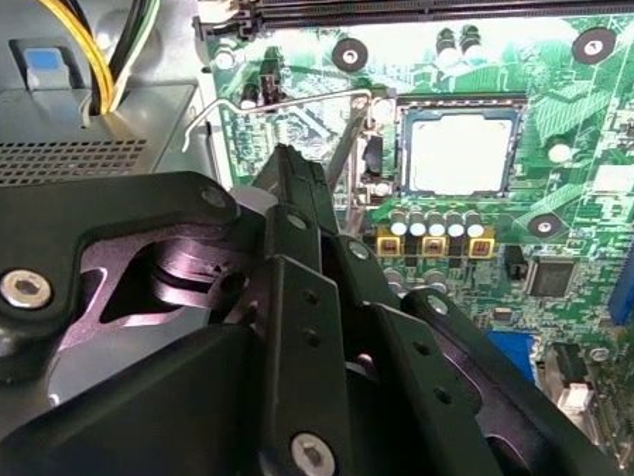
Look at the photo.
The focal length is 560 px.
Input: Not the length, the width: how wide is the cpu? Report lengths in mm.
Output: 39mm
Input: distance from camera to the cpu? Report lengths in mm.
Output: 199mm
